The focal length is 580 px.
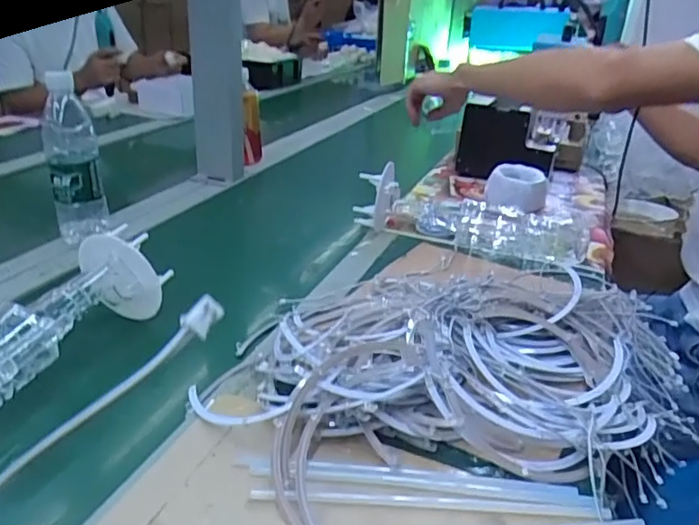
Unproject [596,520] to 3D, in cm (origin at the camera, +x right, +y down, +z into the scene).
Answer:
(18.2, 19.0, 42.6)

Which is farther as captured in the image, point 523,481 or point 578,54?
point 578,54

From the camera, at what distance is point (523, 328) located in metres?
0.603

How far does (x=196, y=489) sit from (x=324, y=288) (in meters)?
0.334

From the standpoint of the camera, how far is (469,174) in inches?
45.84

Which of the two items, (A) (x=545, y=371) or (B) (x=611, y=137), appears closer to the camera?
(A) (x=545, y=371)

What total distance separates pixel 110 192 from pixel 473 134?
106.6 cm

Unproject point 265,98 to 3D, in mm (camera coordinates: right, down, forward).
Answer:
(-259, -508, 1789)

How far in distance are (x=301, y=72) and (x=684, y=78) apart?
6.795 feet

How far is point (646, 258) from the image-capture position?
1172 millimetres

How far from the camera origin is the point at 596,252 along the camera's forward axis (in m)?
0.860

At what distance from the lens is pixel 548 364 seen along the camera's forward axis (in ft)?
1.892

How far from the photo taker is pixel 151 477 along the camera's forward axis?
1.472 ft

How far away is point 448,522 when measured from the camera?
41.8 centimetres

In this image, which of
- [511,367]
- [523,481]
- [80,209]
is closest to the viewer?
[523,481]

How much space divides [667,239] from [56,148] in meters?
1.128

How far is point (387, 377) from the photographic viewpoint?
48.9cm

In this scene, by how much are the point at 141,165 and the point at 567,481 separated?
1.434 metres

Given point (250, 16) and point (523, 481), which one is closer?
point (523, 481)

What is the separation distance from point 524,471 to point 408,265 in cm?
35.4

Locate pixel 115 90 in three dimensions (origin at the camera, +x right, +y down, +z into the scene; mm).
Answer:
(-677, -499, 1675)

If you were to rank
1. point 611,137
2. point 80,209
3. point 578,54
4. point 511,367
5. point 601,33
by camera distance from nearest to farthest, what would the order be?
point 511,367, point 578,54, point 80,209, point 601,33, point 611,137

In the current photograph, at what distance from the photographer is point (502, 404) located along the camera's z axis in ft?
1.674
